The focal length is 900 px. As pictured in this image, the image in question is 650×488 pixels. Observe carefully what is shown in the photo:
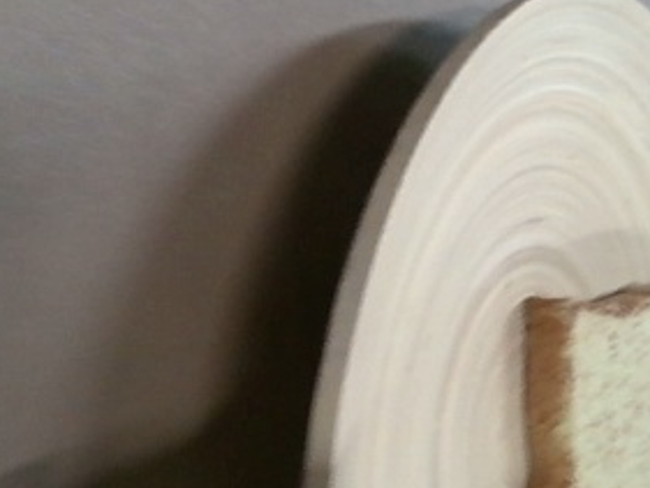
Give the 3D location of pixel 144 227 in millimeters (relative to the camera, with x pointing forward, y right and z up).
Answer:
(200, -40, 4)

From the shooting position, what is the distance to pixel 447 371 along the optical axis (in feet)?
0.87

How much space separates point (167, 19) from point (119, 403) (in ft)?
0.28

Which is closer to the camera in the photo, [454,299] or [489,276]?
[454,299]

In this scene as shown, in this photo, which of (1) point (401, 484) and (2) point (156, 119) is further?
(1) point (401, 484)

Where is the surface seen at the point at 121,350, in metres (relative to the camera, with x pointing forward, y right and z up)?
(0.196, -0.044, -0.023)

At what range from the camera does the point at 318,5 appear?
0.24m

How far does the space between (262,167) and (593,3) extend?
0.12m

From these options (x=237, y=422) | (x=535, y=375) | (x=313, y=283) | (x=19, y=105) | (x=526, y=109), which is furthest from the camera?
(x=535, y=375)

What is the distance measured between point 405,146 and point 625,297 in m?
0.17

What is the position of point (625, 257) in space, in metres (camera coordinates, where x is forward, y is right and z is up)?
(0.355, 0.121, -0.006)

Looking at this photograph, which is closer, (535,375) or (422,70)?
(422,70)

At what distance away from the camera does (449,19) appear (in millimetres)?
298

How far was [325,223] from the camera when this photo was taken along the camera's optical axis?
0.25 metres

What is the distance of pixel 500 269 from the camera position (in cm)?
28.9

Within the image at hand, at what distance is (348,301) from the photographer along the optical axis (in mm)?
192

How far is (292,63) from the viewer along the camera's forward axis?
0.778 ft

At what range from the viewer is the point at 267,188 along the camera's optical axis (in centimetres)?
23.1

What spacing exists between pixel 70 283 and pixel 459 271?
0.12m

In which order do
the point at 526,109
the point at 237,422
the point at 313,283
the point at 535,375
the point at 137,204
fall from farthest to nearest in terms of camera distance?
the point at 535,375, the point at 526,109, the point at 313,283, the point at 237,422, the point at 137,204

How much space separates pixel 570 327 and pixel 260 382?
12.4 centimetres

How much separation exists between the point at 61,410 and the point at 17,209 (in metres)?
0.04

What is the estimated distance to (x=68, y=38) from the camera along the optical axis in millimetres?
185
